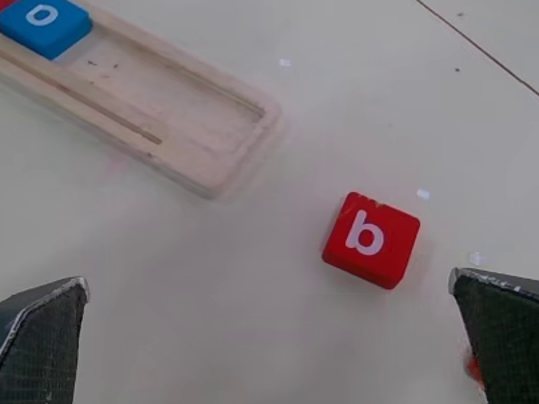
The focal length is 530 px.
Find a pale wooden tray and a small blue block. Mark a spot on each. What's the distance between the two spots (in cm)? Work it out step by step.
Pale wooden tray: pixel (188, 119), depth: about 23.0 cm
Small blue block: pixel (40, 20), depth: about 23.6 cm
Difference across the image: about 8.2 cm
Depth difference = 23.6 - 23.0 = 0.6 cm
Distance = sqrt(difference across the image^2 + depth difference^2) = sqrt(8.2^2 + 0.6^2) = 8.2 cm
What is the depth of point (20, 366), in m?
0.070
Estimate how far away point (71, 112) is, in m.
0.227
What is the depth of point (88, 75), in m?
0.237
